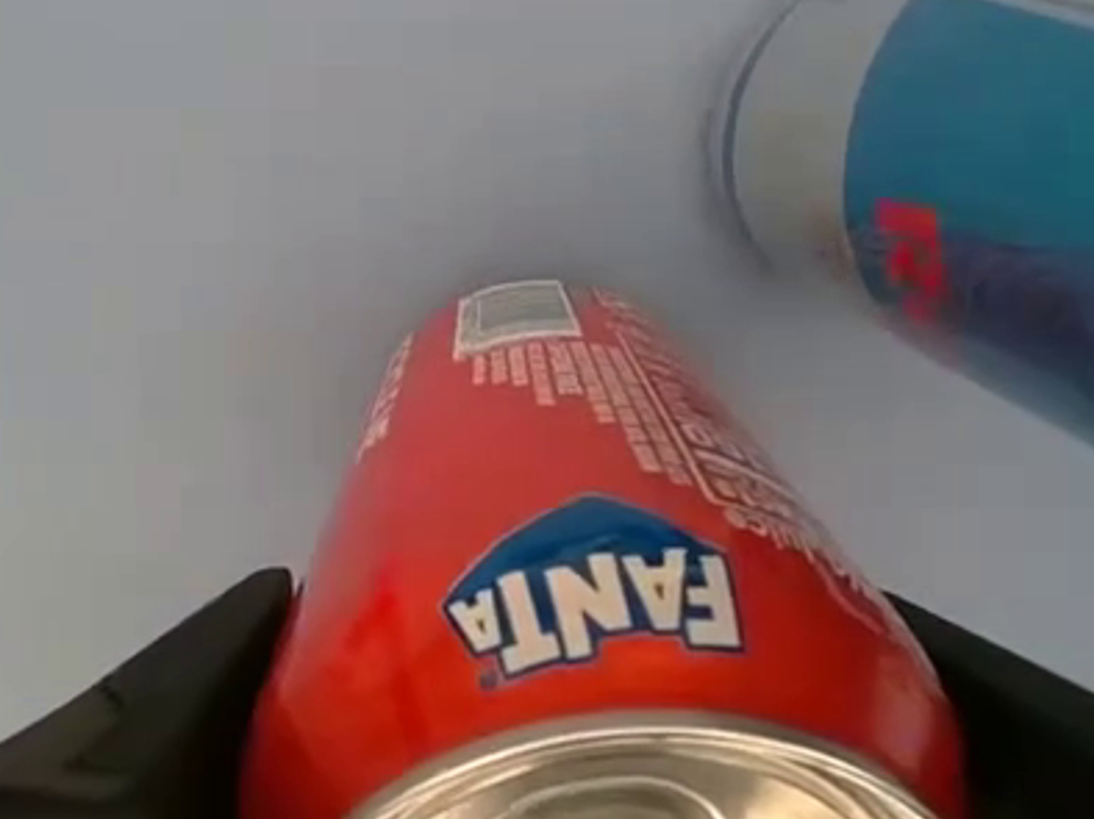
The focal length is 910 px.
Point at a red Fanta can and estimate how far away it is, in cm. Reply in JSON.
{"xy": [606, 750], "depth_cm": 6.1}
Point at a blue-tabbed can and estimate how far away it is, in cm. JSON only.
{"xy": [1067, 154], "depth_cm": 9.0}
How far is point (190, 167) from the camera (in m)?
0.155
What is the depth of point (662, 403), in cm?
9.8
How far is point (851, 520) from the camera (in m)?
0.184
